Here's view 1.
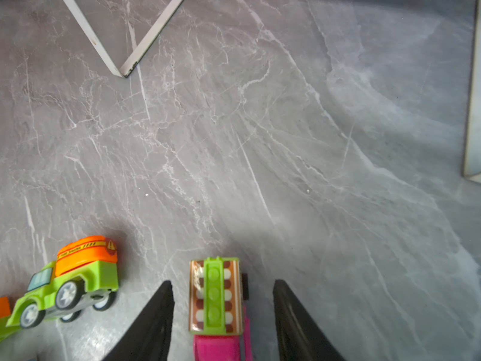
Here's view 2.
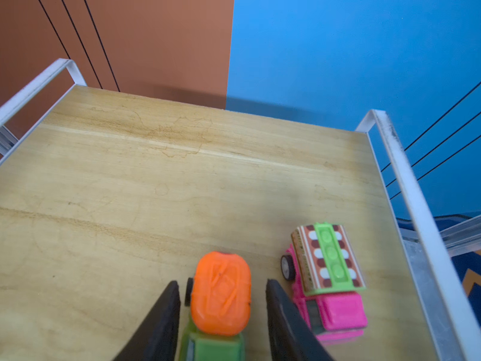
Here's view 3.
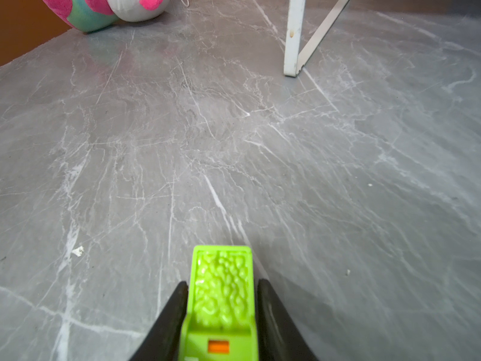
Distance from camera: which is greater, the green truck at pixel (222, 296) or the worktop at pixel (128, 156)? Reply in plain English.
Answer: Of the green truck at pixel (222, 296) and the worktop at pixel (128, 156), the more remote from the camera is the worktop.
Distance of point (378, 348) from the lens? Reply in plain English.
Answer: The distance between the camera and point (378, 348) comes out to 8.9 cm.
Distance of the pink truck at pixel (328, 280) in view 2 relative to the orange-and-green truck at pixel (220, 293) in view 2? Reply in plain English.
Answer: The direct distance between the orange-and-green truck at pixel (220, 293) in view 2 and the pink truck at pixel (328, 280) in view 2 works out to 4.9 cm.
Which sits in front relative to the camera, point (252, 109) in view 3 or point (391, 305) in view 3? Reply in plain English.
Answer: Between point (391, 305) in view 3 and point (252, 109) in view 3, the nearer to the camera turns out to be point (391, 305) in view 3.
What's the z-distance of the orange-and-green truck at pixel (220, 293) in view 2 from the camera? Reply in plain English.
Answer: From the lens, the orange-and-green truck at pixel (220, 293) in view 2 is about 8.3 cm away.
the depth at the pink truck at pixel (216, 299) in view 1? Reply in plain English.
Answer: From where the picture was taken, the pink truck at pixel (216, 299) in view 1 is about 9.2 cm away.
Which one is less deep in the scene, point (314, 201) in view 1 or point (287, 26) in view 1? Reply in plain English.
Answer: Out of point (314, 201) in view 1 and point (287, 26) in view 1, closest to the camera is point (314, 201) in view 1.
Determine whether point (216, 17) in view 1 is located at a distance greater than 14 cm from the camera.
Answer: yes
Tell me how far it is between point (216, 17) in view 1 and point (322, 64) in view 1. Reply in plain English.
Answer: The distance from point (216, 17) in view 1 to point (322, 64) in view 1 is 12.1 cm.
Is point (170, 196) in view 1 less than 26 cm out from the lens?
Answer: yes
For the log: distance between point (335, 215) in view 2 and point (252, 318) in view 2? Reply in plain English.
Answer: The estimated distance from point (252, 318) in view 2 to point (335, 215) in view 2 is 8.7 cm.
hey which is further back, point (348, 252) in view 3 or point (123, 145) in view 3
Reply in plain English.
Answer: In terms of distance to the camera, between point (348, 252) in view 3 and point (123, 145) in view 3 the larger belongs to point (123, 145) in view 3.
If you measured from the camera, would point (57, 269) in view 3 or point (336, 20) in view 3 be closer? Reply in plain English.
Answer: Of point (57, 269) in view 3 and point (336, 20) in view 3, the camera is closer to point (57, 269) in view 3.
